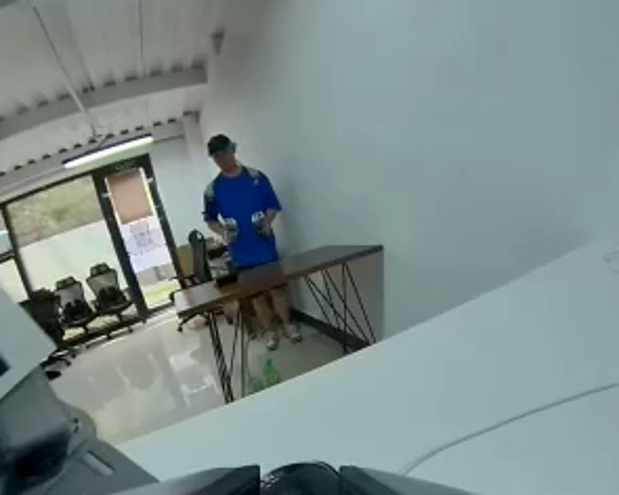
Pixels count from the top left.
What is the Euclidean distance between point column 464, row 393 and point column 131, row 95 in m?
3.847
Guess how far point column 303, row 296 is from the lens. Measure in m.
2.573
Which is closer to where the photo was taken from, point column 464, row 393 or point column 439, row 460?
point column 439, row 460
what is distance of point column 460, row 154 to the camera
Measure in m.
1.013
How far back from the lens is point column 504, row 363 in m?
0.304
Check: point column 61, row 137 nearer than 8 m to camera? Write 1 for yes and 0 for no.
1
